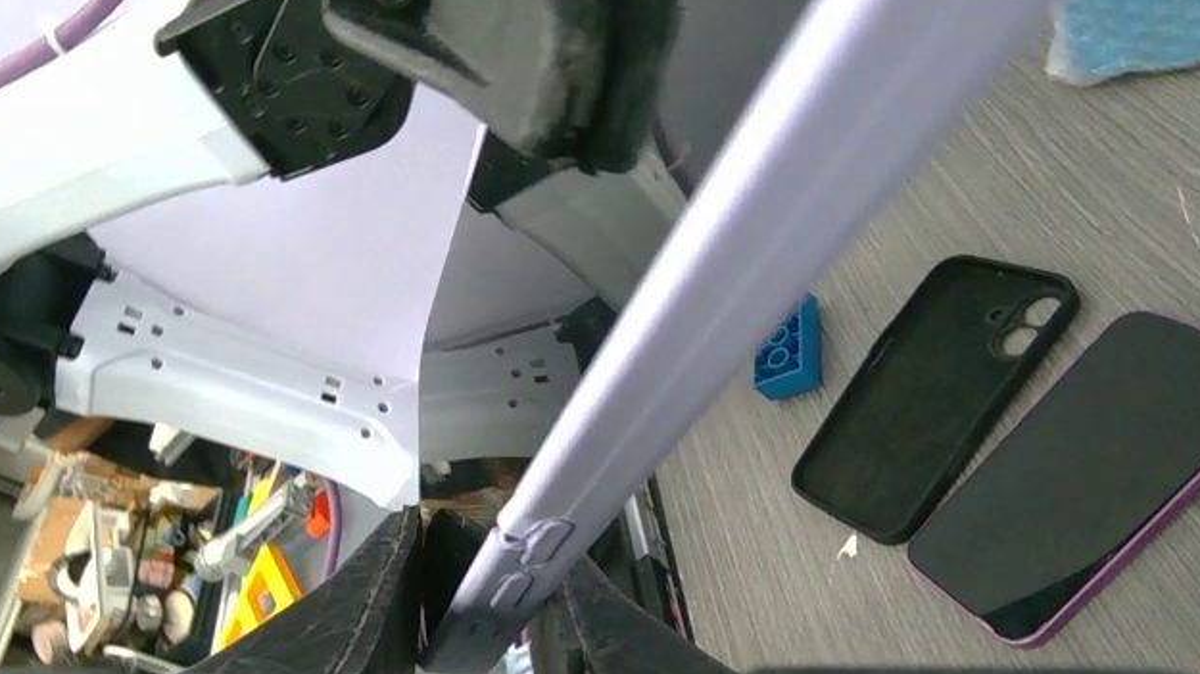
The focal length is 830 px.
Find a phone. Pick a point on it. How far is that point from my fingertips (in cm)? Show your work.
Where the fingertips would meet: at (473, 533), depth ≈ 14.9 cm
Phone: at (1166, 396), depth ≈ 33.3 cm
Forward = object depth − fingertip depth = 33.3 − 14.9 = 18.4 cm
Right of the fingertips ≈ 27.7 cm
Down from the fingertips ≈ -3.4 cm
Straight-line distance = √(forward² + right² + down²) = √(18.4² + 27.7² + (-3.4)²) = 33.4 cm
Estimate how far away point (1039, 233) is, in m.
0.415
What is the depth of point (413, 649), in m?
0.133
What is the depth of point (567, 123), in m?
0.080
